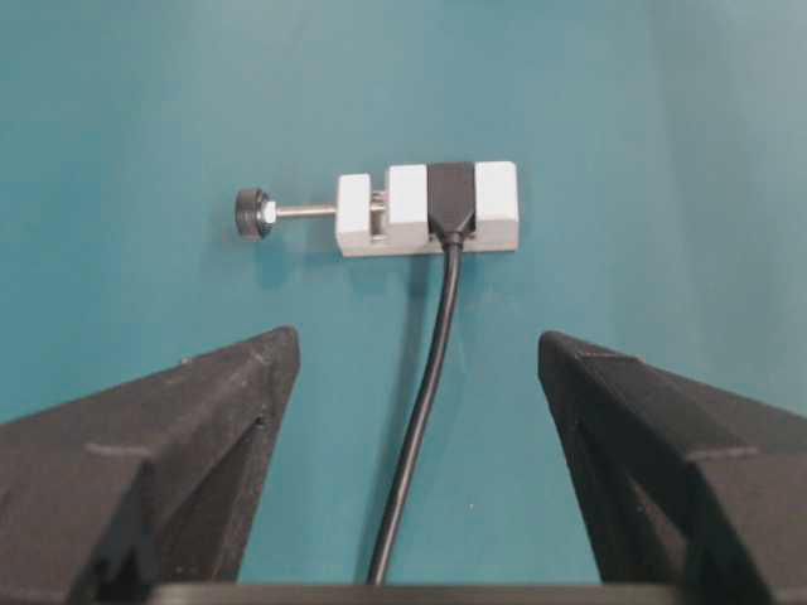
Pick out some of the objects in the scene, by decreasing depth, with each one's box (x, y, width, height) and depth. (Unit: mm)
1. white clamp fixture: [236, 161, 282, 96]; 284 mm
2. black cable: [367, 237, 96, 348]; 282 mm

